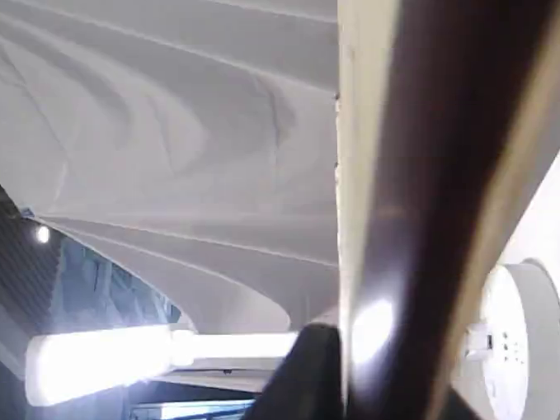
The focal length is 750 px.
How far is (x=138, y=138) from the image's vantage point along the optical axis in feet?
6.26

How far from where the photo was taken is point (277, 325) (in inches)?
119.99

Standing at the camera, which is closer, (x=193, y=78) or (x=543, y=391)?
(x=543, y=391)

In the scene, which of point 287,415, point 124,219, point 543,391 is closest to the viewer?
point 287,415

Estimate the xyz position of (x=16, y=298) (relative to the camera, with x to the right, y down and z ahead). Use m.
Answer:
(-1.846, 0.623, 5.569)

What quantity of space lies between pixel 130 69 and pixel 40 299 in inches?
184.24

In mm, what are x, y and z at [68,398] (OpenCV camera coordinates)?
(-123, 111, 461)

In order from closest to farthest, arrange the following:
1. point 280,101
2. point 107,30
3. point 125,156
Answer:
point 107,30 → point 280,101 → point 125,156

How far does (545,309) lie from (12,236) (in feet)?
17.01

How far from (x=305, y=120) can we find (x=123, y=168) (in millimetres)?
549

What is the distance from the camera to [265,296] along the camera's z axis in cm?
280.3

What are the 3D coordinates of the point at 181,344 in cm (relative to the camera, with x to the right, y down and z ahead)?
(-8.3, 11.3, 64.7)

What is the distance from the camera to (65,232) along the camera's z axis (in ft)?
7.92

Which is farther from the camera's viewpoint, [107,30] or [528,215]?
[107,30]

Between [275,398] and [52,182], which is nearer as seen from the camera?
[275,398]

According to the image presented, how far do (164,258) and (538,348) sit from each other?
2055 mm

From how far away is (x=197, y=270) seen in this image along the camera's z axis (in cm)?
263.0

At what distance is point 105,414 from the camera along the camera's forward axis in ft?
20.11

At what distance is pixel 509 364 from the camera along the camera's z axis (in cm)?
61.8

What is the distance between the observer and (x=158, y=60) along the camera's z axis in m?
1.61

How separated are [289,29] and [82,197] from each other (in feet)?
3.25

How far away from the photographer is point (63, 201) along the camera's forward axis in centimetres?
225.0

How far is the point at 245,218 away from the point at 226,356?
167.4 cm
